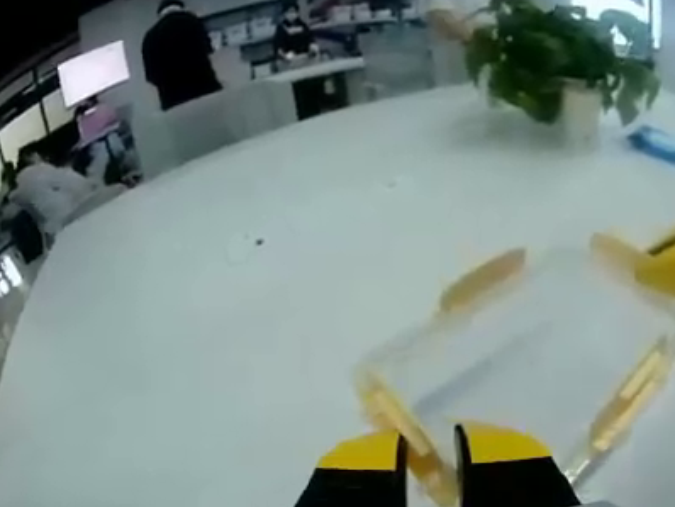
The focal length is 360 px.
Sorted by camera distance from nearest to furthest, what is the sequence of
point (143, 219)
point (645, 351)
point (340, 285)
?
point (645, 351) < point (340, 285) < point (143, 219)

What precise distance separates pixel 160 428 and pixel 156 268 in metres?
0.274

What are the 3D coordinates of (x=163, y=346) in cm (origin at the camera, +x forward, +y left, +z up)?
(33.7, 18.7, -9.2)

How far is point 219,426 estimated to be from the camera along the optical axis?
247 millimetres

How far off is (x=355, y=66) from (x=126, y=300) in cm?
311.0

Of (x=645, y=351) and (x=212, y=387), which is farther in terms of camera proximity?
(x=212, y=387)

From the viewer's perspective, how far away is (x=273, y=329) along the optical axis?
0.322m

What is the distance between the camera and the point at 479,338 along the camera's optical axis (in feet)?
0.848

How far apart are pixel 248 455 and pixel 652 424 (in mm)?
280

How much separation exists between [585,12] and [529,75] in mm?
183

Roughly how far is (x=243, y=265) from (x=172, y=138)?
0.654 metres

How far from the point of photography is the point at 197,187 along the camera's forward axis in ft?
2.391

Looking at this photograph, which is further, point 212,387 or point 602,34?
point 602,34

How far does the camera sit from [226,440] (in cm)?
23.6

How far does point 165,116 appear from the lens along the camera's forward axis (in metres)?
0.849

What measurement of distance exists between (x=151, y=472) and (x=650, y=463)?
0.356 m

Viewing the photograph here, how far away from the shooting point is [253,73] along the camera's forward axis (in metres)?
4.079

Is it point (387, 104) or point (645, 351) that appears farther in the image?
point (387, 104)

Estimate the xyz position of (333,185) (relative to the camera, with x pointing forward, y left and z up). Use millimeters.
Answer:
(558, 9, 105)

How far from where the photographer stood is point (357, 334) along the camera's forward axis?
29.4cm

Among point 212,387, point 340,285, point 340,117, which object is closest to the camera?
point 212,387

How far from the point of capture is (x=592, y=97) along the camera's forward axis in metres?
0.462

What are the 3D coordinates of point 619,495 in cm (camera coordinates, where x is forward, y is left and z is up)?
(12.4, -15.2, -14.6)
